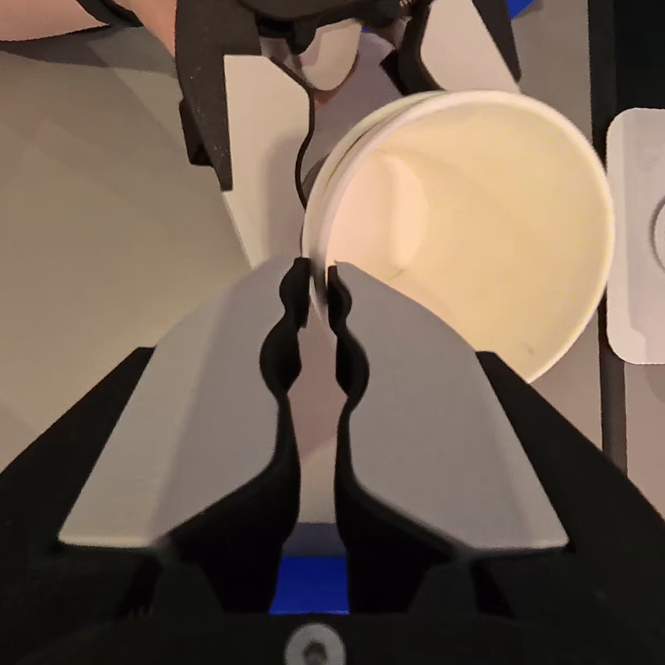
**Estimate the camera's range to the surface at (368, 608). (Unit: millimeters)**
334 mm

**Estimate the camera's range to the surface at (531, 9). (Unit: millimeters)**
431 mm

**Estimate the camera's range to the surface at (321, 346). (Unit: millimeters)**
418 mm

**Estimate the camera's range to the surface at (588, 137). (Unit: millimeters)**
444 mm

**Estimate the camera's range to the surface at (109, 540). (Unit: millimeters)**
63 mm

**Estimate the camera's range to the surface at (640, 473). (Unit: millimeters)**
466 mm

